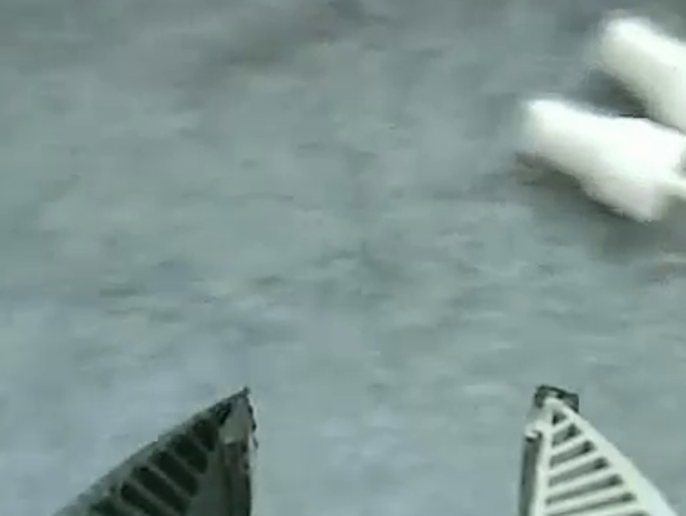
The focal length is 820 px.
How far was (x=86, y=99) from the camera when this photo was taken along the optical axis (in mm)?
269

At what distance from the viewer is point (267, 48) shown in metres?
0.264

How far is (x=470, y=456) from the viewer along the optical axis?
0.707 feet

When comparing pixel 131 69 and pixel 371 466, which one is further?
pixel 131 69

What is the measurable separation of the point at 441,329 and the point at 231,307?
2.41 inches

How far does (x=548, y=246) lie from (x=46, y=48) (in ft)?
0.587

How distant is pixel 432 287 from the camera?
23.1 cm

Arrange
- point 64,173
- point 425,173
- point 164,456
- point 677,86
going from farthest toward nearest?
point 64,173 > point 425,173 > point 677,86 > point 164,456

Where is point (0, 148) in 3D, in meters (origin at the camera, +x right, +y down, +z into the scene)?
(-0.115, -0.037, 0.269)

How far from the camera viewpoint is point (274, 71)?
260 millimetres

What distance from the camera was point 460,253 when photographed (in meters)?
0.232

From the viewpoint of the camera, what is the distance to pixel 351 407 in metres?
0.224

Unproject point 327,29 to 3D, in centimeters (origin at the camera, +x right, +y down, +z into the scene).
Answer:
(-0.5, -7.1, 26.2)

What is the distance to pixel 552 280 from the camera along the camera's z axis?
0.742 feet

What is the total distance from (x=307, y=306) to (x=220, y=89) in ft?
0.256

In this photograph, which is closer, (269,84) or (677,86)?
(677,86)

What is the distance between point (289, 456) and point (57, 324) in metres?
0.085

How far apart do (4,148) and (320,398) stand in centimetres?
13.8

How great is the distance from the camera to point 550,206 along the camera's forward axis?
23.2 cm

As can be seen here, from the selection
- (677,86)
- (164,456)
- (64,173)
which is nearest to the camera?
(164,456)

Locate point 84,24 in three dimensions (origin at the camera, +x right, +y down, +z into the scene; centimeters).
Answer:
(-8.8, -8.0, 27.9)

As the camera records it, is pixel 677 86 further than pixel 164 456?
Yes
